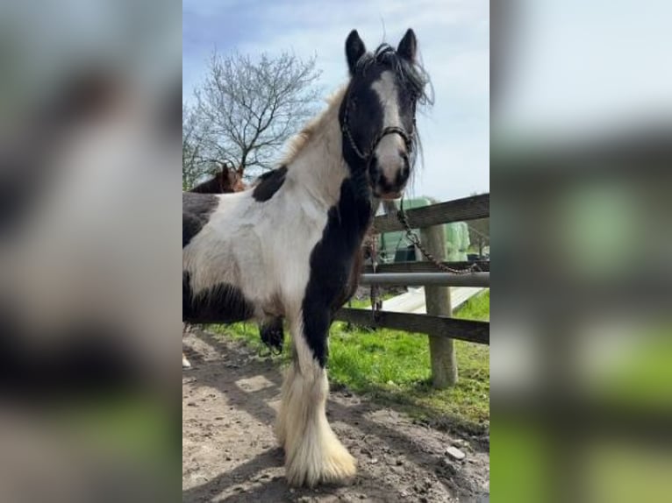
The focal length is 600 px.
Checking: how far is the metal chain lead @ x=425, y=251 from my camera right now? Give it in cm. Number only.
349.9

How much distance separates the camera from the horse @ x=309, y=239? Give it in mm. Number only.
2968

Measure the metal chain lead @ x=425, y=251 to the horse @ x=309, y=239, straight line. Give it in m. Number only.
0.845

